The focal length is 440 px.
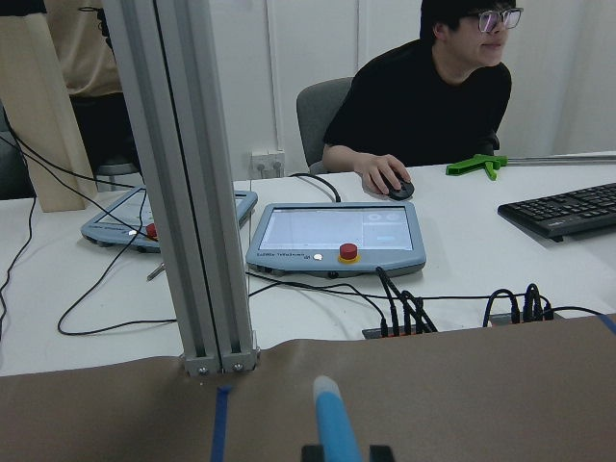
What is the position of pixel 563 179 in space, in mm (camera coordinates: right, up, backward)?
(600, 118, -1043)

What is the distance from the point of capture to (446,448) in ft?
1.163

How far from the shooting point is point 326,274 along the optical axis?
2.393ft

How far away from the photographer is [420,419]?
378mm

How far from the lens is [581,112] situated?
81.81 inches

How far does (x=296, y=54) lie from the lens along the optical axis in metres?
2.169

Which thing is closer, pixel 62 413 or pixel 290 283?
pixel 62 413

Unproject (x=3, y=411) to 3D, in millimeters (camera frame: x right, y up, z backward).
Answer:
(-276, -165, -400)

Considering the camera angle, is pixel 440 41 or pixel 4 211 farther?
pixel 440 41

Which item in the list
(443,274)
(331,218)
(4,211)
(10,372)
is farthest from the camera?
(4,211)

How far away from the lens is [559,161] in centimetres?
112.8

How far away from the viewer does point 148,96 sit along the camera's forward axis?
303 mm

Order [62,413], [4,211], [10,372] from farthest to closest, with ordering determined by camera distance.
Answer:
[4,211]
[10,372]
[62,413]

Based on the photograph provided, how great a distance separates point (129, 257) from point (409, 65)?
2.770 feet

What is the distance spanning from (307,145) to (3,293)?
39.12 inches

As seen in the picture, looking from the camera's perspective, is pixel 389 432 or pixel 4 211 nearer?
pixel 389 432

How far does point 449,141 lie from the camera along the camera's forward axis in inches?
48.86

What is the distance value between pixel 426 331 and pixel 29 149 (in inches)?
34.52

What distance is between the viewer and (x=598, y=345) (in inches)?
17.47

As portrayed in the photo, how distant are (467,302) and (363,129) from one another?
26.98 inches

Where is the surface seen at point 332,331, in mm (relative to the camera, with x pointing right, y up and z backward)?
(34, -145, -629)

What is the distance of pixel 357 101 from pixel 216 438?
3.362ft

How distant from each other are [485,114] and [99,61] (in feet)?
3.643
